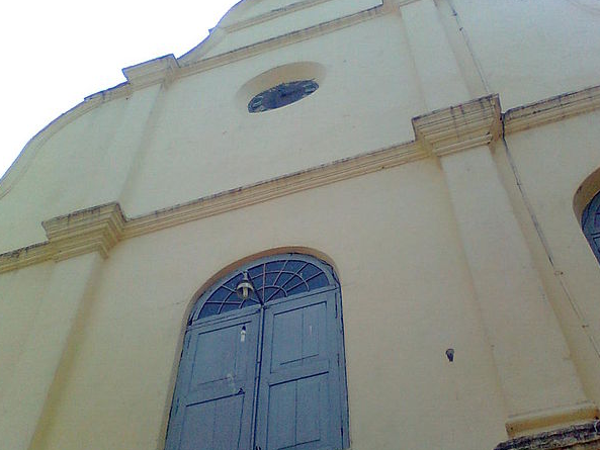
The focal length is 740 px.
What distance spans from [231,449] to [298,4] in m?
8.40

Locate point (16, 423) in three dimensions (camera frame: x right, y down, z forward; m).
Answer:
(-2.22, 1.56, 5.81)

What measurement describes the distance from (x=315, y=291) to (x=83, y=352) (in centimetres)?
212

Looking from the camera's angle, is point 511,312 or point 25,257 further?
point 25,257

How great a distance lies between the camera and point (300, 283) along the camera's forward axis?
6.48m

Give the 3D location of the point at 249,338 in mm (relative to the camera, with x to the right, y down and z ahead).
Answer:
(-417, 936, 6098)

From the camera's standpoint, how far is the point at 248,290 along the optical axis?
21.3 ft

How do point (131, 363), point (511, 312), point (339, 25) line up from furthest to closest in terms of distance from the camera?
point (339, 25)
point (131, 363)
point (511, 312)

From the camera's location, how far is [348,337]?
563cm

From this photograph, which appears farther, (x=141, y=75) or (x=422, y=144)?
(x=141, y=75)

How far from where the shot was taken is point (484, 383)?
15.9 feet

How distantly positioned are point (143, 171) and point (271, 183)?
2.23 m

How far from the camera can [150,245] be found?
25.0ft

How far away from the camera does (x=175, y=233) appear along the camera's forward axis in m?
7.62

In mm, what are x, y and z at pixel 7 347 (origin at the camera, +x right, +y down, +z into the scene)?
(-2705, 1134, 6888)

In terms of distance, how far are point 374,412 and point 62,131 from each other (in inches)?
301

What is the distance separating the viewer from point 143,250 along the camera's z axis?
7.57 meters

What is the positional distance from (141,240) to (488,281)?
12.6 feet

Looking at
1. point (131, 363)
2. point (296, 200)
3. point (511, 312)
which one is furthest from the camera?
point (296, 200)

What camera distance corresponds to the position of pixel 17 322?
7.17 m

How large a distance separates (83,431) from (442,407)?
280 centimetres

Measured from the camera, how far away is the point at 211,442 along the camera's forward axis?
537cm
